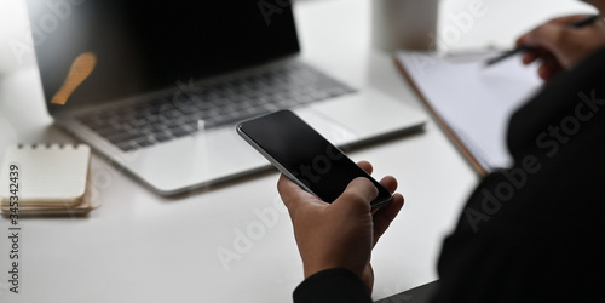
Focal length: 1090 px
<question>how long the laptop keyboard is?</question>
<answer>0.280 meters</answer>
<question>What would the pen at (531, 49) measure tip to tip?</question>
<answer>0.114 meters</answer>
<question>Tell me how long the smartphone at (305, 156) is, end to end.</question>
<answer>0.141 meters</answer>
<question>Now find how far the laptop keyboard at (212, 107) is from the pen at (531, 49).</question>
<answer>0.338 meters</answer>
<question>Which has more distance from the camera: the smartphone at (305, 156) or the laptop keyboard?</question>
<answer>the laptop keyboard</answer>
